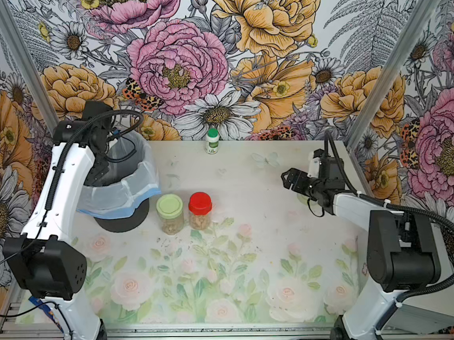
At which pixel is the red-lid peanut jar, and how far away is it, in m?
(200, 203), 0.928 m
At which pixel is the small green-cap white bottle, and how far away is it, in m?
(212, 135), 1.133 m
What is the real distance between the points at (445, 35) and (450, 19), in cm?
3.9
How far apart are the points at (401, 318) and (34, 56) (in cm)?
126.7
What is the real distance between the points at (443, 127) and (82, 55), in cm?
108.2
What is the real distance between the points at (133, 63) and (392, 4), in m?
0.798
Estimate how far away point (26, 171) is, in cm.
101.4
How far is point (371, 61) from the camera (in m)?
1.007
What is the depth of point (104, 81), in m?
1.055
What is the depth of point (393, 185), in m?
1.016
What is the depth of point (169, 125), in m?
1.208
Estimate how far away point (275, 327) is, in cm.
82.1
